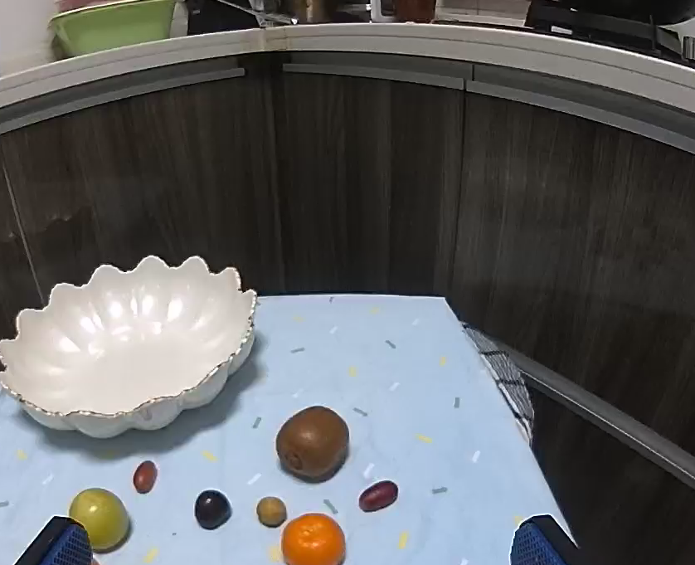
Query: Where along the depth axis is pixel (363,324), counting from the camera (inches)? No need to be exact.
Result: roughly 23 inches
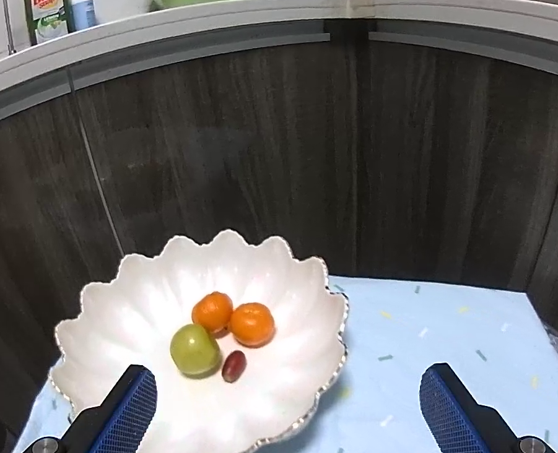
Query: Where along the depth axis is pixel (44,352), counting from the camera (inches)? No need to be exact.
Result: roughly 21 inches
